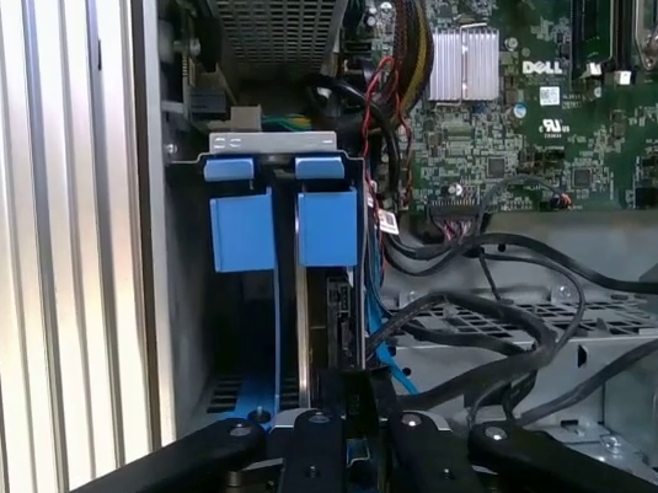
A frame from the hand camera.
the perforated metal cage at 501,321 vs the disk at 332,309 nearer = The disk
line length the perforated metal cage at 501,321 to point 329,348 = 5.5 inches
camera depth of point 499,434 = 4.1 inches
distance the disk at 332,309 to point 499,434 = 3.4 inches
point 533,94 distance to camera = 12.4 inches
point 96,225 distance from viewpoint = 12.3 inches
